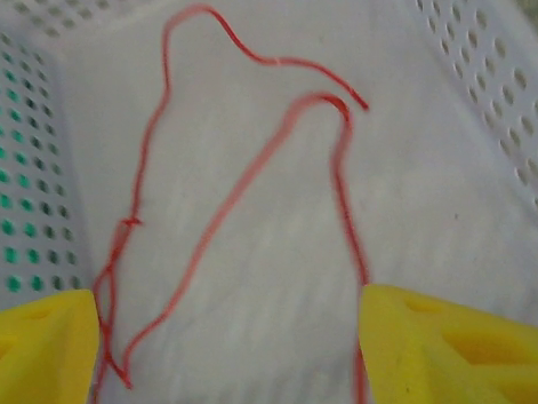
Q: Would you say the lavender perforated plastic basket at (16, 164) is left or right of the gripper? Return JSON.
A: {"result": "left"}
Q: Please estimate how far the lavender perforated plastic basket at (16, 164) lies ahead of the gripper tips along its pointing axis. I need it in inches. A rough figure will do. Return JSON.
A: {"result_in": 6}
